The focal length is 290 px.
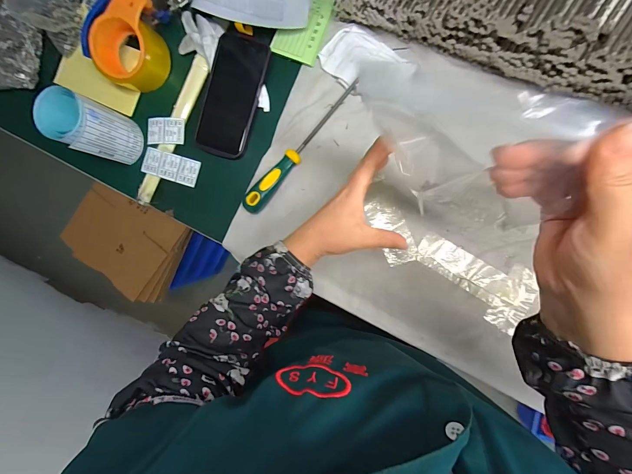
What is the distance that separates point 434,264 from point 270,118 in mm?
320

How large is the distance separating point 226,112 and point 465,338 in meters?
0.469

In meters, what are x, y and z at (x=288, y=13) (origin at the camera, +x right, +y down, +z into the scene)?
(-0.037, -0.292, 0.382)

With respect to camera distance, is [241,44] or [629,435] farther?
[241,44]

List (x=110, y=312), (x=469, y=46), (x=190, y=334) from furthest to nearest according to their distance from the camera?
(x=110, y=312)
(x=469, y=46)
(x=190, y=334)

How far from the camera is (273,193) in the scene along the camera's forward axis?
0.427 metres

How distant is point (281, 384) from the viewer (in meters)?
0.189

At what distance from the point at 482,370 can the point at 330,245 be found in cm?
28.3

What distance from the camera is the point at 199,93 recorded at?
44.9 centimetres

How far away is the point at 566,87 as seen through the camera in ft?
1.219

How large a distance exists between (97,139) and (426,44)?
46.7 cm

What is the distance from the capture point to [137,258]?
78.0 centimetres

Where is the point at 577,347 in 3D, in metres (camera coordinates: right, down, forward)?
(0.166, 0.070, 0.186)

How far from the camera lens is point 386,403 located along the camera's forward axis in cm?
18.6

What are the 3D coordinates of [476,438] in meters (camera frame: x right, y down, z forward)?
(0.096, 0.120, 0.175)

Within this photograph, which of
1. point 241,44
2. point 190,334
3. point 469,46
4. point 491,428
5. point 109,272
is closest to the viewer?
point 491,428

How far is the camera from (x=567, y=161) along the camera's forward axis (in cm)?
15.8

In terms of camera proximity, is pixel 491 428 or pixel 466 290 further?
pixel 466 290

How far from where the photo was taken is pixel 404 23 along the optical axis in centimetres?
38.2

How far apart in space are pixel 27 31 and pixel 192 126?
0.322 metres

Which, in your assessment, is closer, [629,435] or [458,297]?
[629,435]

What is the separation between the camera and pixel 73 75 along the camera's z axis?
49.4 cm

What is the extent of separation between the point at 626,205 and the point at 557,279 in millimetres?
55
